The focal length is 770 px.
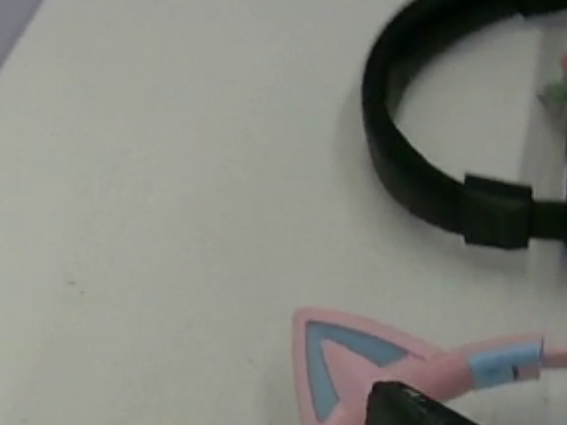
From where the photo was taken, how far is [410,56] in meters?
0.382

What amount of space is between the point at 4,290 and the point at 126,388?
88 millimetres

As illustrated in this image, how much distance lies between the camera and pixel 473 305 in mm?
315

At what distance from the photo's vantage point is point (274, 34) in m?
0.436

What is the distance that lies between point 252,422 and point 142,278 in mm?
90

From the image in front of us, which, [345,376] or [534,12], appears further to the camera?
[534,12]

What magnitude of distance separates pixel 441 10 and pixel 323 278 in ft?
0.464

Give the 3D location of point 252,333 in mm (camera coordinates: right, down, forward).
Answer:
(-13, 51, 321)

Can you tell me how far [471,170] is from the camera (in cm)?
35.1

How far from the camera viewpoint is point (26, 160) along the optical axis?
40.8cm

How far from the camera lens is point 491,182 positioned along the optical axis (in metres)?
0.309

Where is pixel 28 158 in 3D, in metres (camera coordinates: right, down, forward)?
(-0.138, -0.030, 0.408)

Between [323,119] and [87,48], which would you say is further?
[87,48]

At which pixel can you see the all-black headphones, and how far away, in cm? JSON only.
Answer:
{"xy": [473, 126], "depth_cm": 36.6}

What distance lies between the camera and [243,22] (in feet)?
1.463

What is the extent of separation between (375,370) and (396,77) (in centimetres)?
14.6

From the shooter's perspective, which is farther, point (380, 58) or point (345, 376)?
point (380, 58)

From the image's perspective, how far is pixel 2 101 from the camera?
44.1 cm
